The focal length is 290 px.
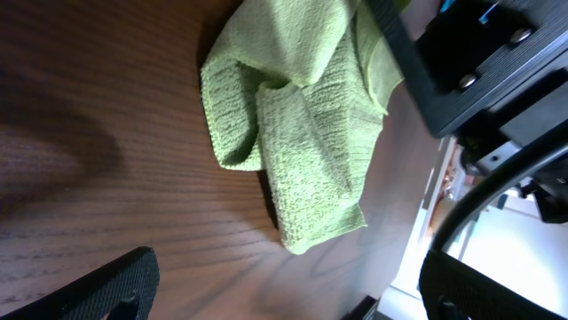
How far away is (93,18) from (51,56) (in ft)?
0.061

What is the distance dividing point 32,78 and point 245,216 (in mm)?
135

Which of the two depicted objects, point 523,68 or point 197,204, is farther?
point 197,204

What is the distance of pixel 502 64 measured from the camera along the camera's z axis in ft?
0.352

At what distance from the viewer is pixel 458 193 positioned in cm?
138.3

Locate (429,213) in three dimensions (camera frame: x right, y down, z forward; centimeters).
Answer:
(59.6, 22.0, 119.1)

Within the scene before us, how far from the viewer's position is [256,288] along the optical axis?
235 millimetres

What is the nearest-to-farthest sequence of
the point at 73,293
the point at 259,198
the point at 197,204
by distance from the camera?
the point at 73,293 → the point at 197,204 → the point at 259,198

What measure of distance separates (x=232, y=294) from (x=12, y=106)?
0.173 metres

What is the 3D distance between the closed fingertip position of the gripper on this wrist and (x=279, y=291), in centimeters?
19.7

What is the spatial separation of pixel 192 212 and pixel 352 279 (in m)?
0.413

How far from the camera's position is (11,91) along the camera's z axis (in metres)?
0.084

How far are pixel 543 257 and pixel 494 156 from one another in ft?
10.486

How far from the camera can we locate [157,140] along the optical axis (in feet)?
0.417

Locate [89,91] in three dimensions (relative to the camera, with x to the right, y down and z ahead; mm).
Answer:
(-69, -24, 100)

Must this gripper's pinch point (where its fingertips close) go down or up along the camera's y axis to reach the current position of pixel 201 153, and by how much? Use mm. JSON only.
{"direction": "up", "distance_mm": 37}

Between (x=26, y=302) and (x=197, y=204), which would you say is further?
(x=197, y=204)

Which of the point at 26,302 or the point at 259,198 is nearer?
the point at 26,302

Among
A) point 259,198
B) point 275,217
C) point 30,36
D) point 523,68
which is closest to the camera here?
point 30,36

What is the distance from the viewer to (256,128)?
0.552 feet

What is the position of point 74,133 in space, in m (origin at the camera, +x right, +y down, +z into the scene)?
(-0.075, -0.009, 0.100)

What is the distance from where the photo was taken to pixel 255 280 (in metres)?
0.230

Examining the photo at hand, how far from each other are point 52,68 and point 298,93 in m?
0.109

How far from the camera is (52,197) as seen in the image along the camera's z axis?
101 millimetres

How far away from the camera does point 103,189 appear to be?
114 mm

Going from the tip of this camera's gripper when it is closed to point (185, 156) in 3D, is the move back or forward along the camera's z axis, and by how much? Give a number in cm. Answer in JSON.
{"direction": "forward", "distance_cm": 4.6}

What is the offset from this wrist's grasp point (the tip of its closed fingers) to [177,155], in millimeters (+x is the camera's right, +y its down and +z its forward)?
(-51, -36, 42)
